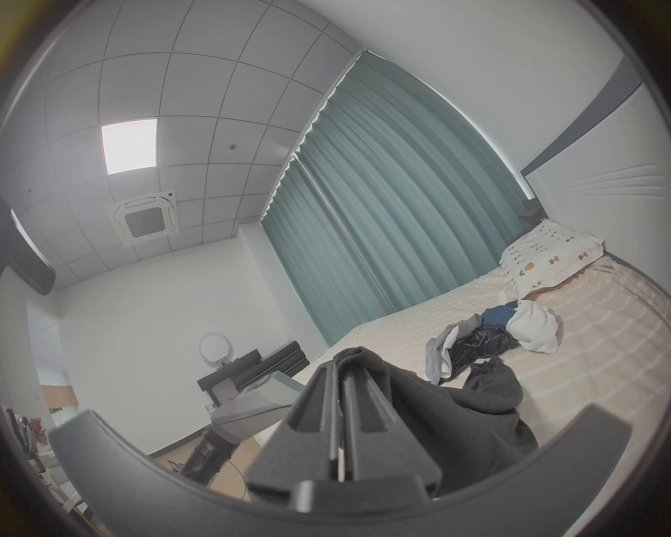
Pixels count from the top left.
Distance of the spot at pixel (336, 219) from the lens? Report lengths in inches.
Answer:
89.0 in.
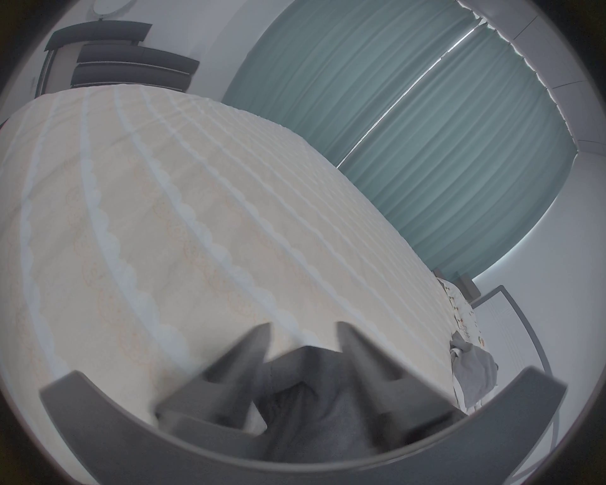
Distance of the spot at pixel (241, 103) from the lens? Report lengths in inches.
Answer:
55.7 in.
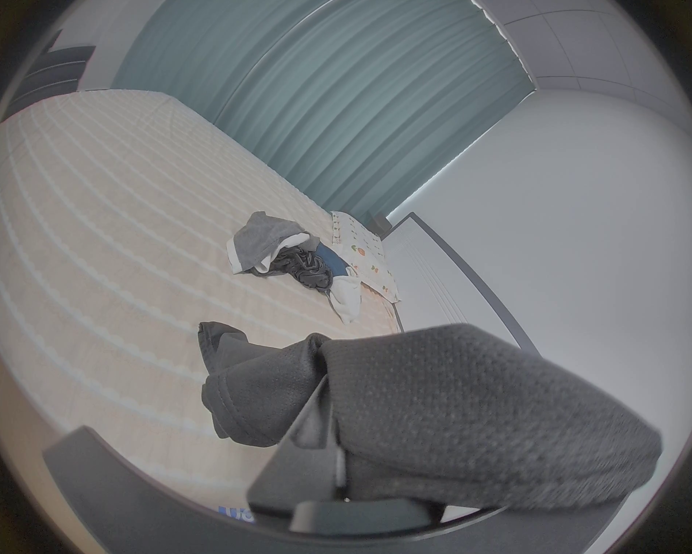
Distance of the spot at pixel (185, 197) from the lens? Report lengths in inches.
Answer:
16.5 in.
